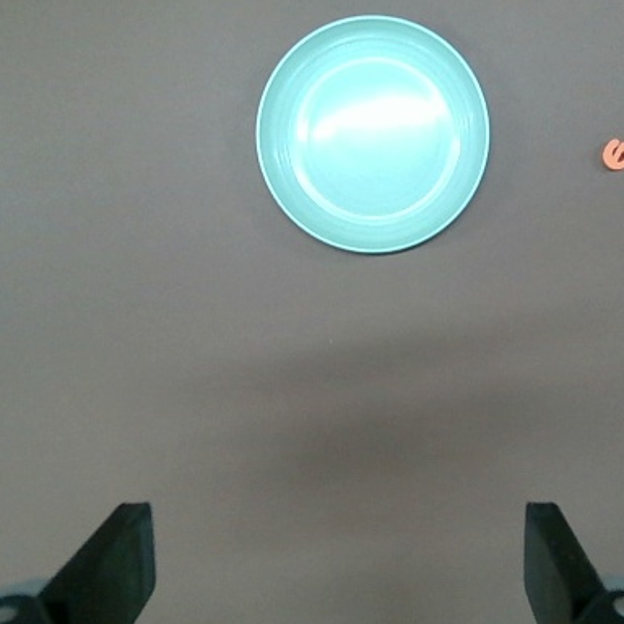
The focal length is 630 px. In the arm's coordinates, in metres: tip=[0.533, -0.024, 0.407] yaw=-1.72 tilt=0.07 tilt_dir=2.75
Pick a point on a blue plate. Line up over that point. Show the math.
Blue plate: at (372, 129)
Where the gripper would land: (376, 278)
Offset right in the image: about -0.002 m
Offset up in the image: about 0.132 m
Image right, in the arm's axes = (cos(yaw), sin(yaw)) = (cos(-1.72), sin(-1.72)) = (-0.149, -0.989)
Image up, in the arm's axes = (-sin(yaw), cos(yaw)) = (0.989, -0.149)
Move = offset right * image right + offset up * image up = -0.002 * (-0.149, -0.989) + 0.132 * (0.989, -0.149) = (0.131, -0.018) m
Goal = tip + move = (0.533, -0.024) + (0.131, -0.018) = (0.664, -0.042) m
Distance to move = sqrt(0.131^2 + (-0.018)^2) = 0.132 m
Lined up before moving (within 0.02 m)? 0.132 >= 0.02, so no
